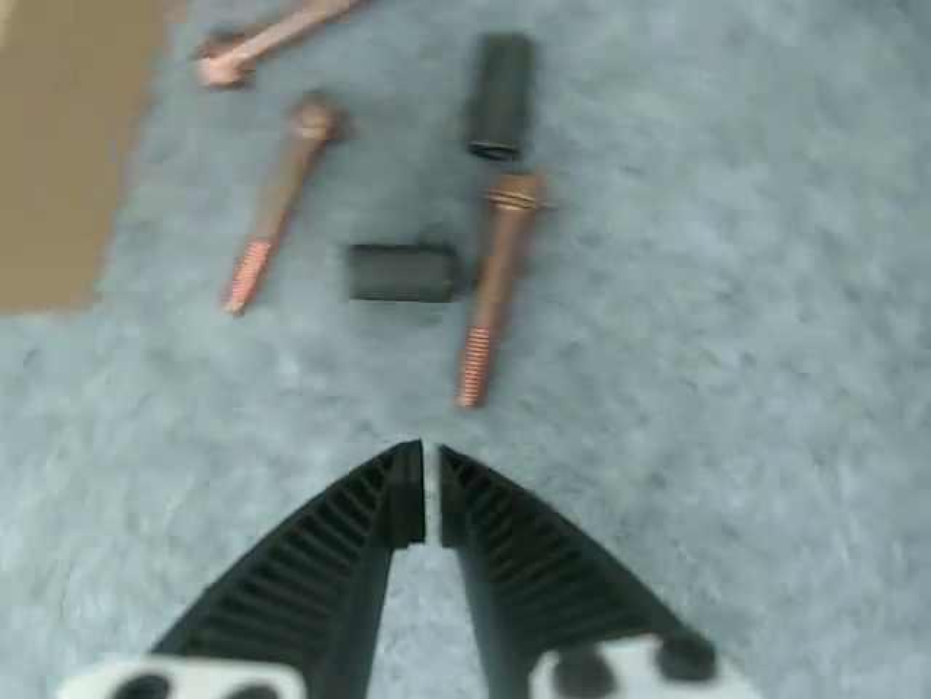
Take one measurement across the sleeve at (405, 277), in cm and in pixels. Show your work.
Physical span ≈ 1.8 cm
Opposite edges: (405, 245), (405, 302)
Apparent span = 302 − 245 = 57 px
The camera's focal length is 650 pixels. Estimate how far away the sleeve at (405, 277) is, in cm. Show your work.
Distance = focal length × physical span / apparent span = 650 × 1.8 / 57 = 20.5 cm
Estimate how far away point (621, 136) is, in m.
0.21
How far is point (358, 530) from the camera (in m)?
0.10
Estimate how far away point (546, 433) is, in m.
0.21
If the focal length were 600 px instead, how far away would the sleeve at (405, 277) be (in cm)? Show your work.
Distance = focal length × physical span / apparent span = 600 × 1.8 / 57 = 18.9 cm
